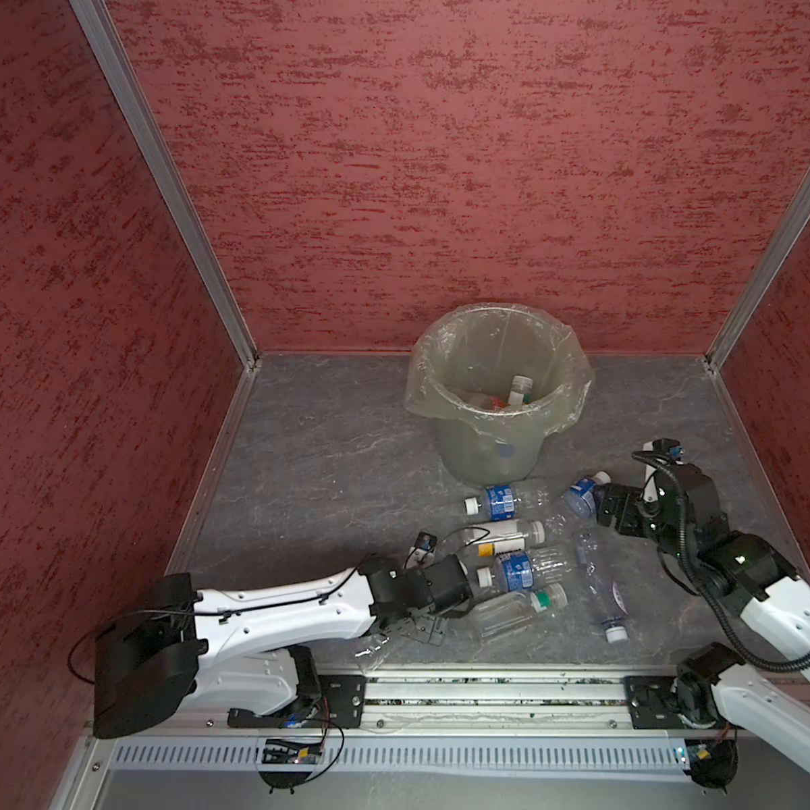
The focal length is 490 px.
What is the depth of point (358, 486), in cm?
101.0
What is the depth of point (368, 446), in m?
1.07
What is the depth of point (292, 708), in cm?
65.2
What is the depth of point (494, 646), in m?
0.80
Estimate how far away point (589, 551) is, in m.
0.91
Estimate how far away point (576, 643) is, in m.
0.82
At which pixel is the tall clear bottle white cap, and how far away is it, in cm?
(607, 580), 88.5 cm
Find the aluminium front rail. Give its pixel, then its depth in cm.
(399, 700), 77.7 cm
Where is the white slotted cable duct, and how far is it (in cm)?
(395, 753), 72.5 cm
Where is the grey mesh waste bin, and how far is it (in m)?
(495, 381), 1.021 m
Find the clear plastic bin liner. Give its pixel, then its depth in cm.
(505, 374), 101.0 cm
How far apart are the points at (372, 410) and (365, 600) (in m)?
0.63
